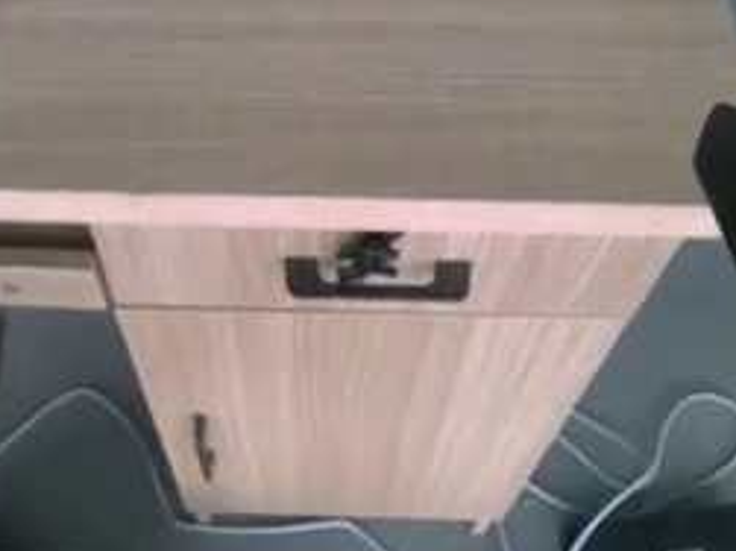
Prompt: Estimate how far from the lens point 435,294 is. I need it in inches. Number only.
Response: 22.4

Prompt: How far into the scene is point 699,256, counting from the camera (inches)? Number only.
Response: 55.3

Prompt: How far does the camera sit from point 637,397 (inches)? Number only.
Response: 50.5

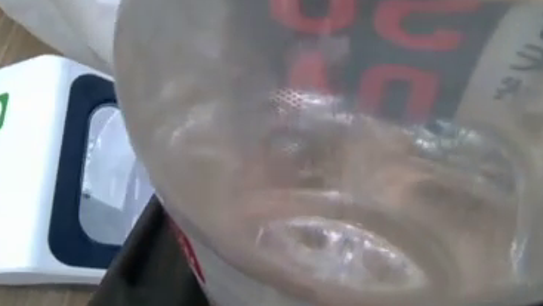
Prompt: Estimate how far from the lens point 65,61 is. I need it in inches. Number only.
Response: 8.2

Prompt: How far into the scene is point 34,19, counting from the camera (inches)? Number only.
Response: 8.7

Prompt: How far does the camera sit from point 68,64 (inches)? Number only.
Response: 8.2

